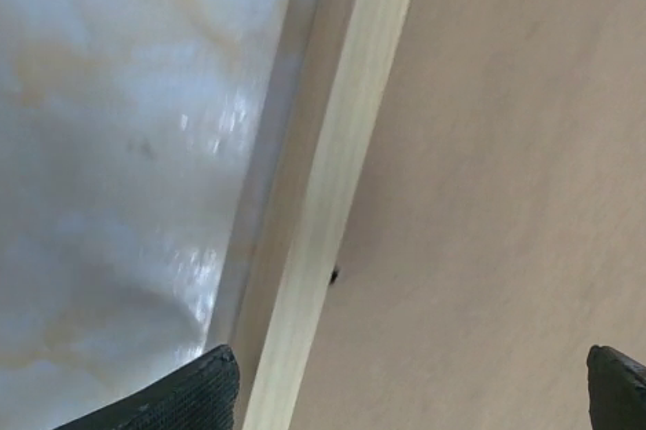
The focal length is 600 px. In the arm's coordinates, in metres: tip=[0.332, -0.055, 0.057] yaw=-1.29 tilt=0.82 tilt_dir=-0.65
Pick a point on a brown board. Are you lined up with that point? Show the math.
Brown board: at (608, 82)
Spot straight below the gripper: (332, 313)
Gap right in the picture ≈ 0.127 m
Gap up in the picture ≈ 0.057 m
Picture right, in the arm's axes = (cos(yaw), sin(yaw)) = (cos(-1.29), sin(-1.29)) = (0.277, -0.961)
Picture up, in the arm's axes = (-sin(yaw), cos(yaw)) = (0.961, 0.277)
Move = gap right · picture right + gap up · picture up = 0.127 · (0.277, -0.961) + 0.057 · (0.961, 0.277) = (0.090, -0.106) m
Target = tip + move = (0.332, -0.055) + (0.090, -0.106) = (0.422, -0.161) m
Distance to move = √(0.090² + (-0.106)²) = 0.139 m
Lined up (within 0.02 m)? 0.139 ≥ 0.02, so no
